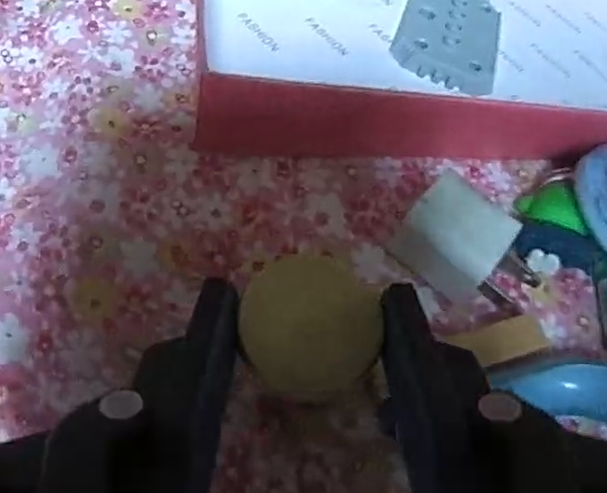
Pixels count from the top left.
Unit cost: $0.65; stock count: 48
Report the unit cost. The unit cost is $0.65.
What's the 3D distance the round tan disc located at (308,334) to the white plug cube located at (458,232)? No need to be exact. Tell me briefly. Close to 58 mm.
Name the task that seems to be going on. Picking up a round object
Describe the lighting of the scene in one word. Dim
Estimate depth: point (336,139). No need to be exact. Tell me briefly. Looks like 175 mm.
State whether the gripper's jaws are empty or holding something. The gripper's jaws are holding something between them.
